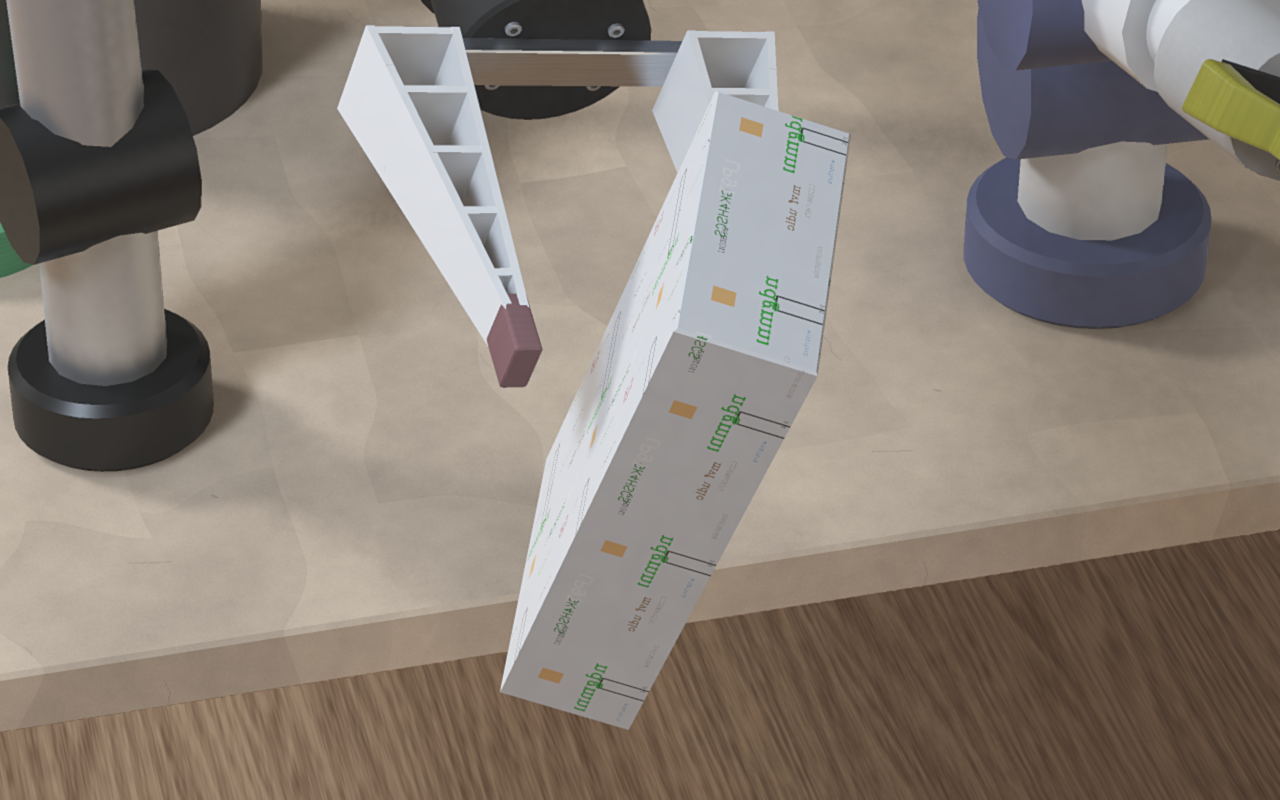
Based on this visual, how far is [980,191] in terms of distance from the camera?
5.573 feet

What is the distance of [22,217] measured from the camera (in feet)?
4.973

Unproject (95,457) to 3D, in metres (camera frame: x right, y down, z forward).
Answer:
(-0.231, 0.024, 1.568)

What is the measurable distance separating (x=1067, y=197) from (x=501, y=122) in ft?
1.004

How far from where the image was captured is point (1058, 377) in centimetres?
163.9

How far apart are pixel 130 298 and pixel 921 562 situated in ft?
1.148

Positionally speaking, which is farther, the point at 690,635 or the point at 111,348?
the point at 690,635

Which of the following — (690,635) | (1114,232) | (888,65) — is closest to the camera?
(1114,232)

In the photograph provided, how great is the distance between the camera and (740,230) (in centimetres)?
100.1

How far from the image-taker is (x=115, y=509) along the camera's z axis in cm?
155.6

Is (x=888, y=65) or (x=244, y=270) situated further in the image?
(x=888, y=65)

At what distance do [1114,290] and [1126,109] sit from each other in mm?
87

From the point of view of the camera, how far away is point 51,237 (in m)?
1.505

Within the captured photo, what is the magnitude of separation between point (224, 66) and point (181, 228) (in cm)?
10.4

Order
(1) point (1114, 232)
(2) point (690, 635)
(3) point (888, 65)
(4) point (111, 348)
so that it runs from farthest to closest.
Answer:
(2) point (690, 635)
(3) point (888, 65)
(1) point (1114, 232)
(4) point (111, 348)

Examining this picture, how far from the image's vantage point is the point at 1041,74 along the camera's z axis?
159.9 centimetres

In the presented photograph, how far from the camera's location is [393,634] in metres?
1.505

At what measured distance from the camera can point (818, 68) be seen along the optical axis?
1.857 metres

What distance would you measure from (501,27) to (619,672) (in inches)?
7.98

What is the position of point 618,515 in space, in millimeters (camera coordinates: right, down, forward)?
(-6, 32, 1032)

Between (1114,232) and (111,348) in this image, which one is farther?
(1114,232)

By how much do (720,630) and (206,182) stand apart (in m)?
0.797

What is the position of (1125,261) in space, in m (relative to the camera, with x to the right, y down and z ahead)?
(0.217, -0.062, 1.652)
